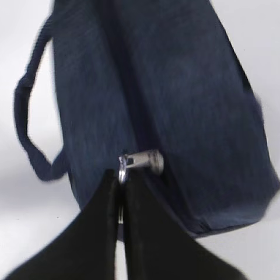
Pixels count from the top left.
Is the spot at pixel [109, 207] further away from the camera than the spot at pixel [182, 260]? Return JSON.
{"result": true}
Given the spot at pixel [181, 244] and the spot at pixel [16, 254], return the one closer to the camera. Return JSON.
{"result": "spot at pixel [181, 244]"}
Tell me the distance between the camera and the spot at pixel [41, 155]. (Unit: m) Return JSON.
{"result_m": 0.357}
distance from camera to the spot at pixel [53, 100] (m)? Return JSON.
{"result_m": 0.382}
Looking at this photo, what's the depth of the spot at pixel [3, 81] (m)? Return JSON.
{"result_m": 0.393}
